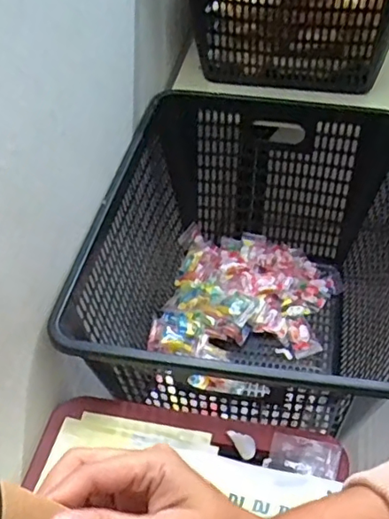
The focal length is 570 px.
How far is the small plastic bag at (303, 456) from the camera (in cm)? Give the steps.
Endpoints: (269, 448), (339, 462)
Physical size ~ 8.4 cm
Apparent size = sqrt((339 - 269)**2 + (462 - 448)**2) = 71 px
Depth = focal length * physical size / apparent size = 570 * 8.4 / 71 = 67.4 cm
